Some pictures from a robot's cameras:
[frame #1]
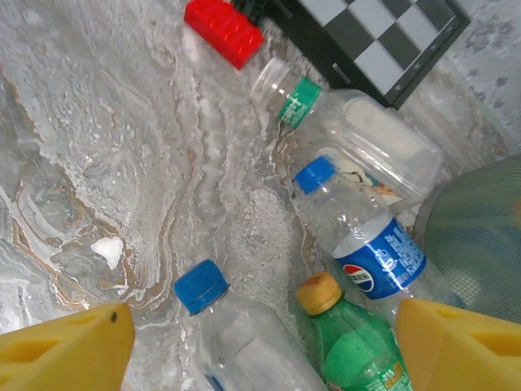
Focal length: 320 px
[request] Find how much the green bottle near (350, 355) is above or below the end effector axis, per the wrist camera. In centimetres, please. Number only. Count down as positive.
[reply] +11.0
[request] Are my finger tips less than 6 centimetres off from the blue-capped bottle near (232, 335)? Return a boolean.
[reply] false
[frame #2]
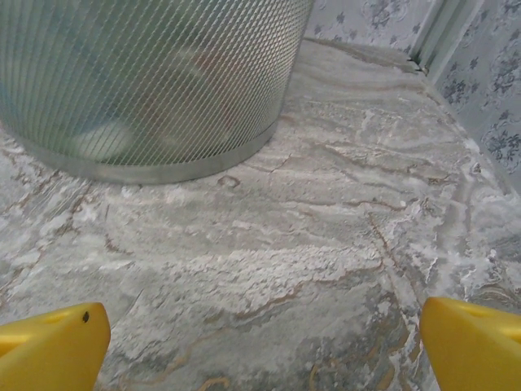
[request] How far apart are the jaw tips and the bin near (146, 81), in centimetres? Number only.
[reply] 12.3
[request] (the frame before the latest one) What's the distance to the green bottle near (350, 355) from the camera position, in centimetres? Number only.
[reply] 20.6
